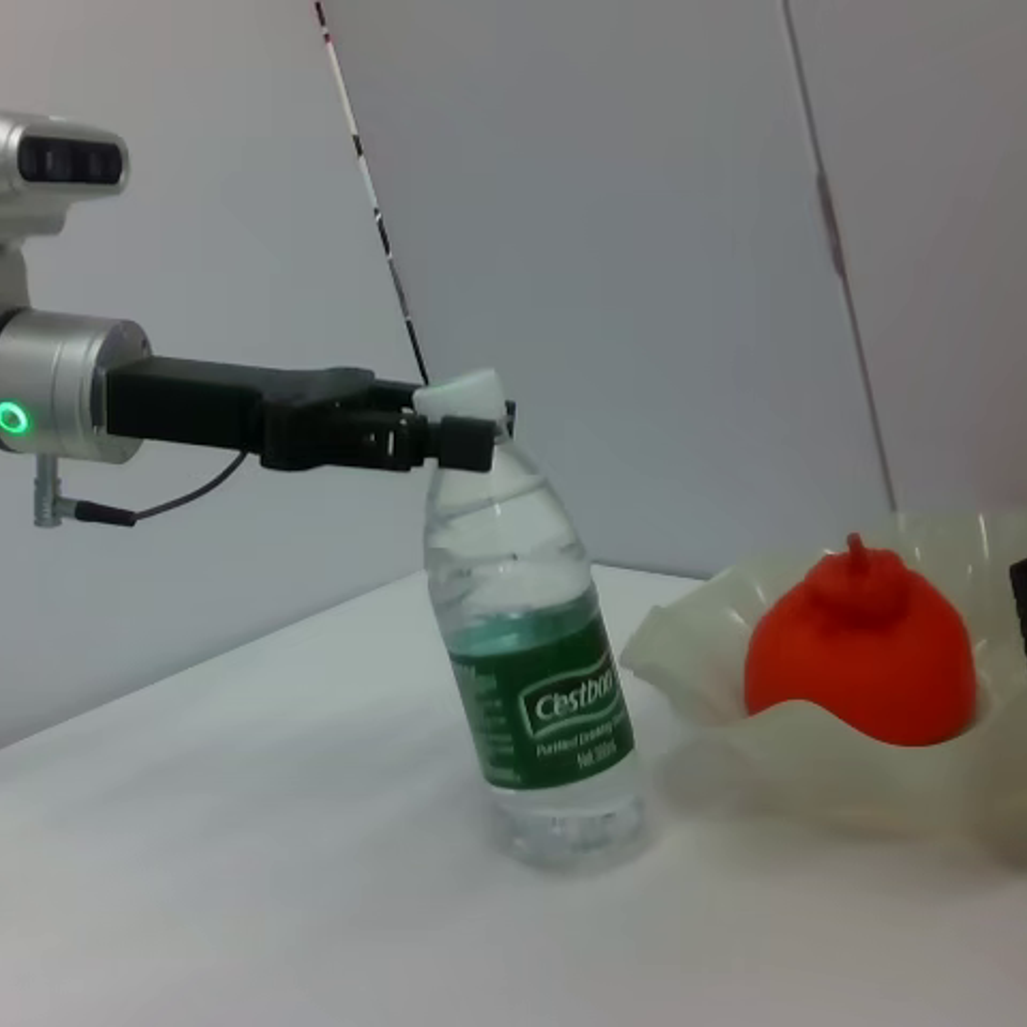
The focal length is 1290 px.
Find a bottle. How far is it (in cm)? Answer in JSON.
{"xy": [510, 572], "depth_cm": 45.0}
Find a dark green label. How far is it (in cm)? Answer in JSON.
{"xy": [538, 679], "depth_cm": 45.2}
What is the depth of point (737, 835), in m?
0.47
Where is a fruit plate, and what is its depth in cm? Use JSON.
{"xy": [822, 771], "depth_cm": 43.8}
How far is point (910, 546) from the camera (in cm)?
56.5
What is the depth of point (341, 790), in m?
0.61
